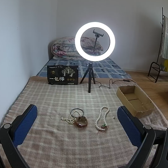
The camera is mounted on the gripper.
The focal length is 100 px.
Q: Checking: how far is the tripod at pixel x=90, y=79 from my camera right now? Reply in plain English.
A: The tripod at pixel x=90, y=79 appears at a camera distance of 68.0 centimeters.
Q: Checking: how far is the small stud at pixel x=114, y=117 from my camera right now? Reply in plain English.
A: The small stud at pixel x=114, y=117 appears at a camera distance of 45.4 centimeters.
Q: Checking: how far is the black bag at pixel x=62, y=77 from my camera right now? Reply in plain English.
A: The black bag at pixel x=62, y=77 appears at a camera distance of 72.4 centimeters.
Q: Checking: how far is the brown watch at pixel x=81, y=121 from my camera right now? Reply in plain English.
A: The brown watch at pixel x=81, y=121 appears at a camera distance of 43.7 centimeters.
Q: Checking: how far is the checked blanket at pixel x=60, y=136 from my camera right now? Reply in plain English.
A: The checked blanket at pixel x=60, y=136 appears at a camera distance of 35.8 centimeters.
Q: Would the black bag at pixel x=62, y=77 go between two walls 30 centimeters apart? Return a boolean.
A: True
